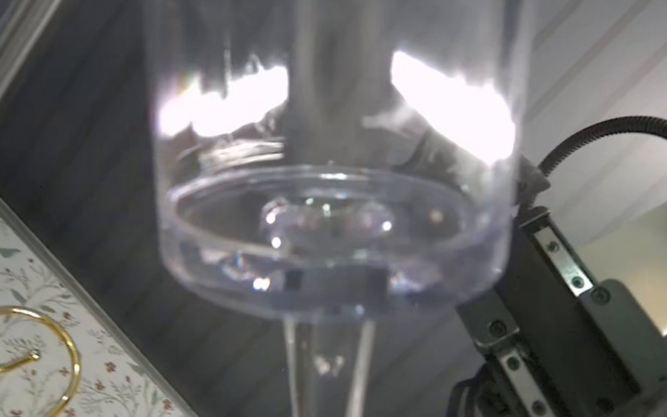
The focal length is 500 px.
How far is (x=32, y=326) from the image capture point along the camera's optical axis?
0.653 meters

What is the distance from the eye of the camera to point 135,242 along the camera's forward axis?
2.582 ft

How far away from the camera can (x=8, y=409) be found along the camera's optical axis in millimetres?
561

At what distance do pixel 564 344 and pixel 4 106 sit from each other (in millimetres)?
876

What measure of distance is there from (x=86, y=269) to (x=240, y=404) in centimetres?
32.7

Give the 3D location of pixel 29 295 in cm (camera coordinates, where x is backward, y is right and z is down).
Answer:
(-68.3, -42.3, 11.2)

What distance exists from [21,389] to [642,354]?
641 millimetres

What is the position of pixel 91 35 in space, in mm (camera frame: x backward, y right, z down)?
(-737, -368, -247)

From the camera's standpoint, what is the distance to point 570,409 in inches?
8.79

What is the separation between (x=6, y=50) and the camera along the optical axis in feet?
2.462

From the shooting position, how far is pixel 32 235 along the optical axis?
0.793m

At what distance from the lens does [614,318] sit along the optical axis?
8.58 inches

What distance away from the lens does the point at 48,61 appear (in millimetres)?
758

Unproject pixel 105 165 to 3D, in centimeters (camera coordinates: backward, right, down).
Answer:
(-77.2, -36.0, -6.4)

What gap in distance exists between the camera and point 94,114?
2.492ft

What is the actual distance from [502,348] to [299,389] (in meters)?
0.192
